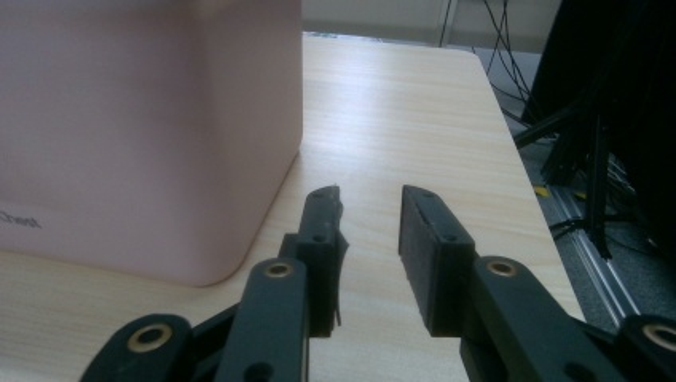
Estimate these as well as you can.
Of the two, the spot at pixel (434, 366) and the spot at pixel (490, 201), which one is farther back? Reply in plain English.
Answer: The spot at pixel (490, 201) is further away.
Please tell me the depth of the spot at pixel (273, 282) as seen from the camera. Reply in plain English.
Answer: The depth is 6.5 cm.
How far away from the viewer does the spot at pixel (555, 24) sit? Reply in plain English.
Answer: It's roughly 104.6 cm from the lens.
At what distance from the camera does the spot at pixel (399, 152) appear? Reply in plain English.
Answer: Approximately 24.1 cm.
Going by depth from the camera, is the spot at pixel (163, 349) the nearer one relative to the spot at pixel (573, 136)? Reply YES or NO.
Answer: YES
